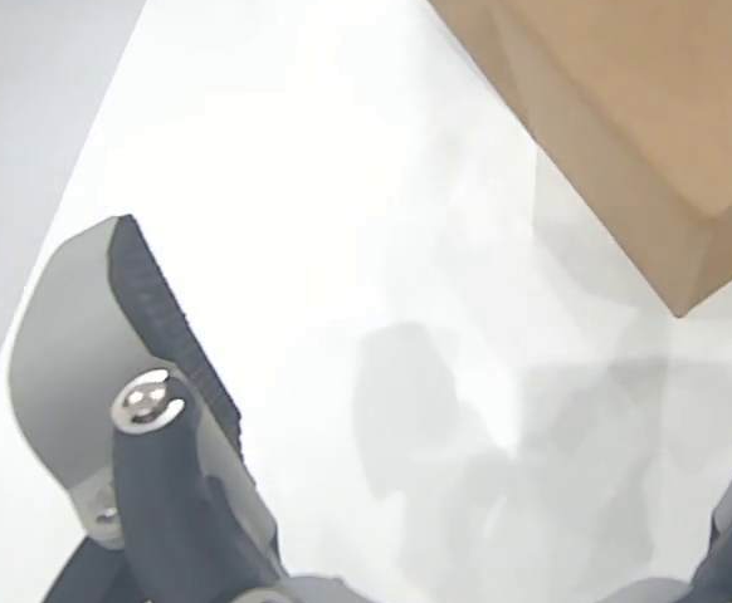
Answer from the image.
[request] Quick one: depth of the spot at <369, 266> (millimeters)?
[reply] About 220 mm.
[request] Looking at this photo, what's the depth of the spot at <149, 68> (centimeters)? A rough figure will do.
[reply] I'd say 29 cm.
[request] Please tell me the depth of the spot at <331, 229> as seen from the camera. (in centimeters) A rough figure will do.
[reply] I'd estimate 23 cm.
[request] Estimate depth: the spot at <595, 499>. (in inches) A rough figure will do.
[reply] Close to 7 in.
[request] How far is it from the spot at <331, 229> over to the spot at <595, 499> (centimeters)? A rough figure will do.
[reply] Best guess: 13 cm.
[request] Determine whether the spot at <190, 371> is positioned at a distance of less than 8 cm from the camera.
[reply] no
